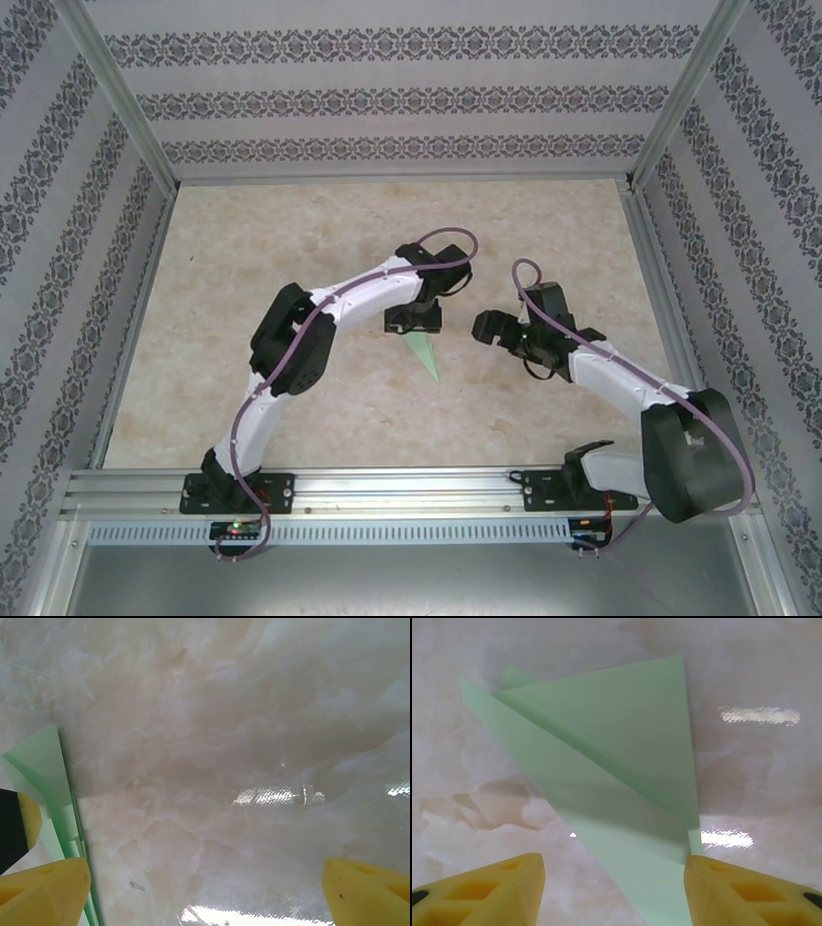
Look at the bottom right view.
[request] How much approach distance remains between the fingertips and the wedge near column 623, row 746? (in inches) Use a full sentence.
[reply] The gripper's remaining advance to be level with the wedge near column 623, row 746 is 1.2 in.
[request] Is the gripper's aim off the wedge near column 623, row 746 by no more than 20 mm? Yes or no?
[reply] no
